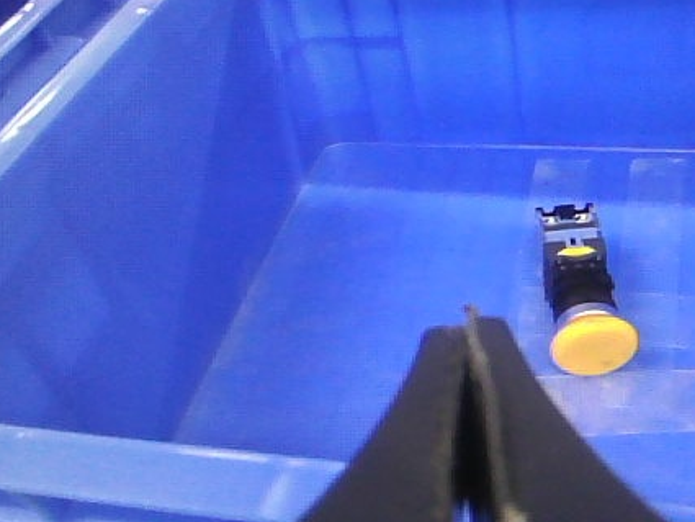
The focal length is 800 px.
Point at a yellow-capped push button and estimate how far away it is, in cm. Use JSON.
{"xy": [596, 344], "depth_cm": 36.6}
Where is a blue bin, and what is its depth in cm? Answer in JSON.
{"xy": [298, 156], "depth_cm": 48.7}
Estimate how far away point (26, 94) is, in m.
0.350
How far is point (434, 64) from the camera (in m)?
0.461
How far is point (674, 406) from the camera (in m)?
0.363
